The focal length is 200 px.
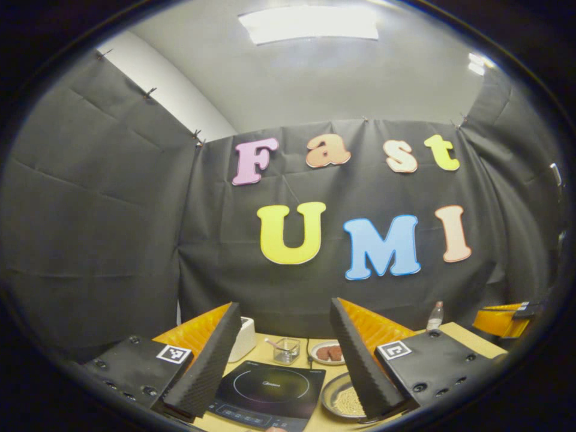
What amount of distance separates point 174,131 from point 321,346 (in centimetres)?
184.2

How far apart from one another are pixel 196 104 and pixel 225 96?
0.55 metres

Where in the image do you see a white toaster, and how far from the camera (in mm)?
(243,337), 615 mm

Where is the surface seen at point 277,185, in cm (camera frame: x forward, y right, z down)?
(111.0, -6.1, -20.6)

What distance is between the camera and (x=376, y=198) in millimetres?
944

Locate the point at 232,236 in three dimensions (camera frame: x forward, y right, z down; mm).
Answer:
(1053, -315, 130)

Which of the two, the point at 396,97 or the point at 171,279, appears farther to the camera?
the point at 396,97

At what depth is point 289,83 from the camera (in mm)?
2179

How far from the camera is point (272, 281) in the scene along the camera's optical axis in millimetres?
930

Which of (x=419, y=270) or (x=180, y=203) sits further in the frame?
(x=180, y=203)

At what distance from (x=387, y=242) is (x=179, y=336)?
96.0cm

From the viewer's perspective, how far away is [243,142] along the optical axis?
133.2cm

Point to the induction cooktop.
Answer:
[270, 387]

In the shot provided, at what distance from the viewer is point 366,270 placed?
844 mm

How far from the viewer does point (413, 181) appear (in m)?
0.92

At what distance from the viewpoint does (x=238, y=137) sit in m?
1.39

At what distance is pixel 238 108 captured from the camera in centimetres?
270.1

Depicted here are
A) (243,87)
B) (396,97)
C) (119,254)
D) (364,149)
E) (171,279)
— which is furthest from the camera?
(243,87)

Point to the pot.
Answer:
[341,398]

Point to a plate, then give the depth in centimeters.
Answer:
(314, 353), 62.7 centimeters

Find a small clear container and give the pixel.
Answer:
(286, 350)

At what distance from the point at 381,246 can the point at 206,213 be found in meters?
1.04
